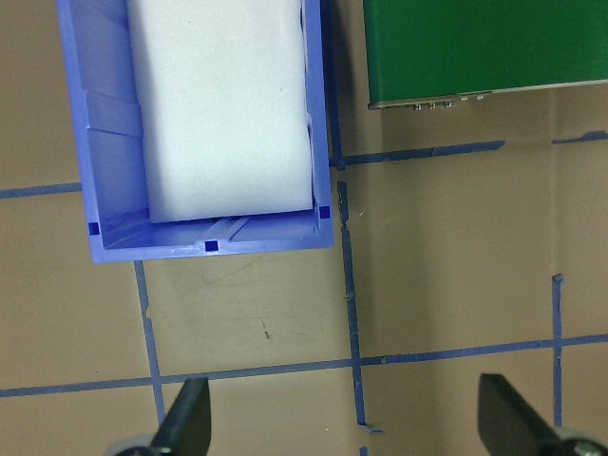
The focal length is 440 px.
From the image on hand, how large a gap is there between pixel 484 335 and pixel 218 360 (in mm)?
319

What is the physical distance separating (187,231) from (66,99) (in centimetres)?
21.2

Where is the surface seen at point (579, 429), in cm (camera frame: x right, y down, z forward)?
(33.5, 24.8, 53.9)

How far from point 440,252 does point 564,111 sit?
203mm

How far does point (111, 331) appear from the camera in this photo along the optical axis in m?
0.53

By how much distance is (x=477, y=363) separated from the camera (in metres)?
0.53

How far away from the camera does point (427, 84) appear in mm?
408

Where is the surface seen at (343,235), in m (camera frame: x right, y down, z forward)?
(0.041, 0.008, 0.504)

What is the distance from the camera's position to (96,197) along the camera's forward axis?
0.37 m

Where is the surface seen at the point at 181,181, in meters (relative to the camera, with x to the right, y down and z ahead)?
(-0.131, -0.049, 0.459)

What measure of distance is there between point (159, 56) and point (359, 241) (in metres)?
0.29

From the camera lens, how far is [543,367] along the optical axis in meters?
0.53

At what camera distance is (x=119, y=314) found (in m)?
0.52

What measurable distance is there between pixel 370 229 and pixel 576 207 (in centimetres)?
23.3

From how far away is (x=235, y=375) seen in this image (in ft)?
1.75

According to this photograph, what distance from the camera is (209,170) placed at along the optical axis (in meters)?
0.46

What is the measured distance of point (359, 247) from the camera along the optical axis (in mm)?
506

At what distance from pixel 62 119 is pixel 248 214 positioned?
0.777 feet

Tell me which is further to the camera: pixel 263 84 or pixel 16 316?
pixel 16 316

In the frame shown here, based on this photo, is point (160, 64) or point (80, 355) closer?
point (160, 64)
